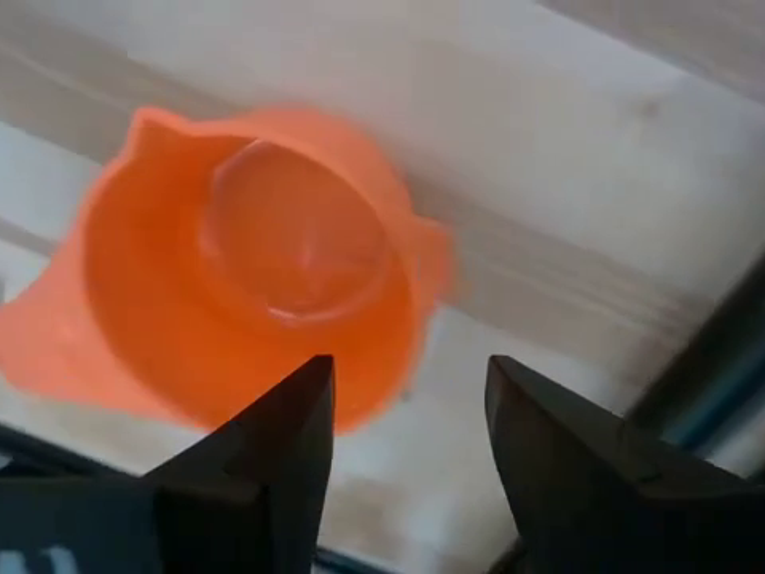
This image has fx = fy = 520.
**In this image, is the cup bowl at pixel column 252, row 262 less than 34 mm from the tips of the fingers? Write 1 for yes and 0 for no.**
0

